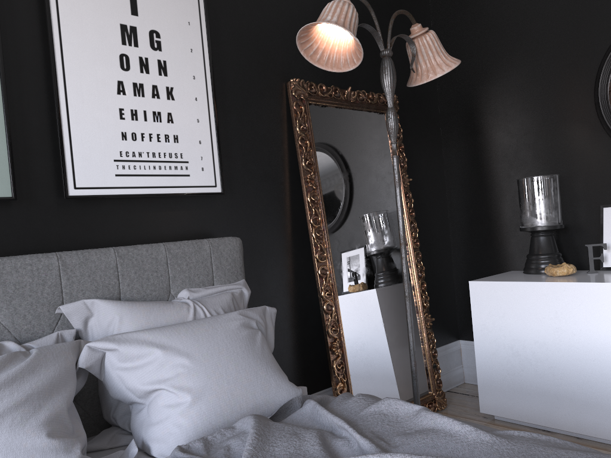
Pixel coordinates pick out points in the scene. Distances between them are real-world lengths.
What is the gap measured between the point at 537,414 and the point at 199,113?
2.54 meters

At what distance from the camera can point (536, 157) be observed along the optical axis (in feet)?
11.9

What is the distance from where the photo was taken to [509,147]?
376 centimetres

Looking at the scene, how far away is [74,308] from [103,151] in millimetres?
715

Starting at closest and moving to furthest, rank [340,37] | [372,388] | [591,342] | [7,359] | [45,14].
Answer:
[7,359] < [45,14] < [340,37] < [591,342] < [372,388]

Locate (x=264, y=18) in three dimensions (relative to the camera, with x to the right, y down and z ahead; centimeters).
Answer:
(-24, -127, 303)

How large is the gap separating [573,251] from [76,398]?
3063mm

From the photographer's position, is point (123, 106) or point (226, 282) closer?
point (123, 106)

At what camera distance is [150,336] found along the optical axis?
6.17ft

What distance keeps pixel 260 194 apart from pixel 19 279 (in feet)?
4.38

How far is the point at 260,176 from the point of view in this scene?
2.96 m

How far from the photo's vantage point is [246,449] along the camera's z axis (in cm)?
137

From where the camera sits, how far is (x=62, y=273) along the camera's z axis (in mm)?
2086

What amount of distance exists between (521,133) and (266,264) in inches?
81.3

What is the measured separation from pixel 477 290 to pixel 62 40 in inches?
103

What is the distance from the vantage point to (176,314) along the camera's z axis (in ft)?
7.14

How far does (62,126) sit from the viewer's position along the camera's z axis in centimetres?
222

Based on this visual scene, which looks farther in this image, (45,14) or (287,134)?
(287,134)

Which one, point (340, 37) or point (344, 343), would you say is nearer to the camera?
point (340, 37)

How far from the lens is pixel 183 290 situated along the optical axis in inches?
94.9

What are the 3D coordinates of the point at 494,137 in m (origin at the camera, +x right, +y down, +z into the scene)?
(1.37, -0.74, 3.83)

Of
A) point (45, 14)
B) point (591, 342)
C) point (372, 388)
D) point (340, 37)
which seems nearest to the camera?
point (45, 14)

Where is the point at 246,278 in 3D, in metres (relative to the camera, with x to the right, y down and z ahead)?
(-0.32, 0.21, 2.87)
